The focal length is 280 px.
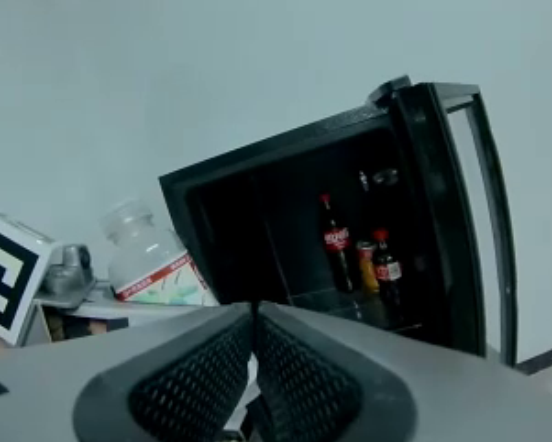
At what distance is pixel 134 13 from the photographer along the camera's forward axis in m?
0.699

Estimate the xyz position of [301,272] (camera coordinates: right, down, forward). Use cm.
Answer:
(6.7, 13.5, 73.9)

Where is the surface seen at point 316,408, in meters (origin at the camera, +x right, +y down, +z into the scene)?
(0.013, 0.060, 0.083)

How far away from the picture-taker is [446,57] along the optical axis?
60.2 cm

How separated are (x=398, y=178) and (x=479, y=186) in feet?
1.171

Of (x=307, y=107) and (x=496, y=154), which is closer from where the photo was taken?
(x=496, y=154)

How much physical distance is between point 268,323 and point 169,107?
0.834 m

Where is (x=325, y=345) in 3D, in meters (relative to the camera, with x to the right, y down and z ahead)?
(0.015, 0.038, 0.084)

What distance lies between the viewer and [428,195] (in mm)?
309

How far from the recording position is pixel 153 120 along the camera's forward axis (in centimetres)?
78.9

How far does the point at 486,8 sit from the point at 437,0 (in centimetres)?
15.6

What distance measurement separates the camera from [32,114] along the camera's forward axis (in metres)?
0.716

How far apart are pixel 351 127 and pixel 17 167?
39.13 inches

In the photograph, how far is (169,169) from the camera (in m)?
0.822

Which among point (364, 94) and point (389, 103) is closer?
point (389, 103)

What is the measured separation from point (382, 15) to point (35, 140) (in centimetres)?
118.1

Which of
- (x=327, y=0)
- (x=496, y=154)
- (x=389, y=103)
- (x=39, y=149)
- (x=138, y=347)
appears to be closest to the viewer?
(x=138, y=347)

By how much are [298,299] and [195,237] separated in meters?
0.429

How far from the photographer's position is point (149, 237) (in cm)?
20.2

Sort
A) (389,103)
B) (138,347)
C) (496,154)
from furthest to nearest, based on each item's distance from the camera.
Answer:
1. (496,154)
2. (389,103)
3. (138,347)

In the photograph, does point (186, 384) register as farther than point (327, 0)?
No

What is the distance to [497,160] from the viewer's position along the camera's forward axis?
0.523 m

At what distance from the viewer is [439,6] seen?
56.1 cm
